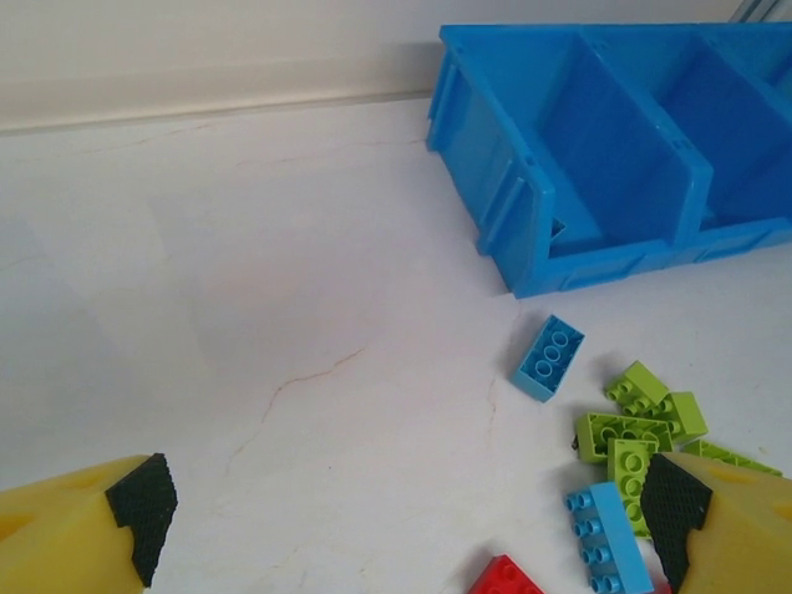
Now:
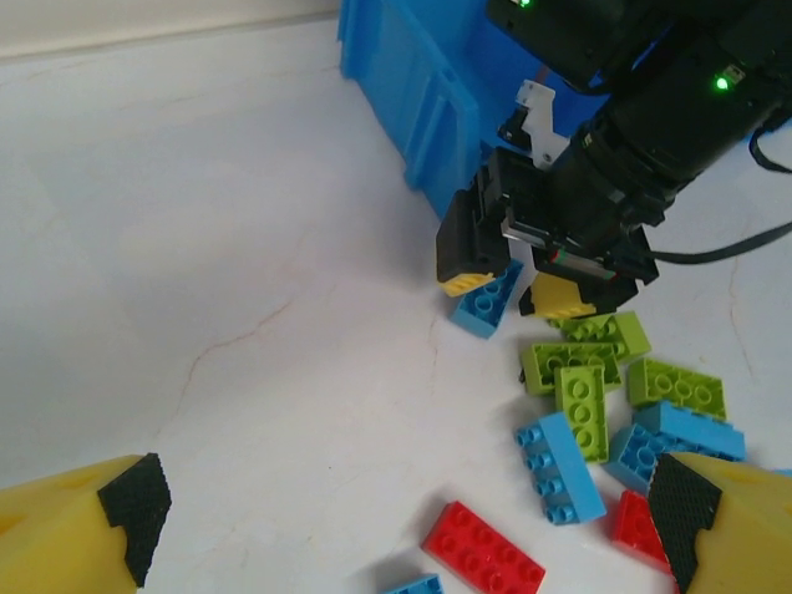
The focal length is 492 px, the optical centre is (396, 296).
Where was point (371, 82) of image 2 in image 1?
[454, 157]
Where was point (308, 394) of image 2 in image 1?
[373, 433]
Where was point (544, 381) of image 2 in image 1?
[597, 450]
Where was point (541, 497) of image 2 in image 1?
[586, 565]
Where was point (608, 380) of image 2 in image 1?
hidden
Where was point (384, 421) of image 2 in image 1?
[440, 469]
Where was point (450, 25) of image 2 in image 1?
[529, 110]
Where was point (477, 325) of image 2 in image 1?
[535, 388]
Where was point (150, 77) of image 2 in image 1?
[263, 139]
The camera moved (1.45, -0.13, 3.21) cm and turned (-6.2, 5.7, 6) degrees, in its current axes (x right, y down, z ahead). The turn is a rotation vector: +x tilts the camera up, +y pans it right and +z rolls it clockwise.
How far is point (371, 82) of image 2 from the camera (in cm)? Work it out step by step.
Match in image 1: (454, 157)
Lens distortion: small
With the camera's turn undone = (454, 157) rotated by (6.2, -5.7, -6) degrees = (388, 95)
Parallax in x = 388 - 371 = 17 px
Pixels from centre = 388 - 396 = -8 px
Depth = (focal length × move right - pixels from centre × move ahead) / parallax = (492 × 1.45 - (-8) × 3.21) / 17 = (713.4 - (-25.68)) / 17 = 739.08 / 17 = 43.5 cm
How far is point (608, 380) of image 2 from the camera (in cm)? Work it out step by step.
Match in image 1: hidden, so can't triangulate
Estimated depth ≈ 34.4 cm
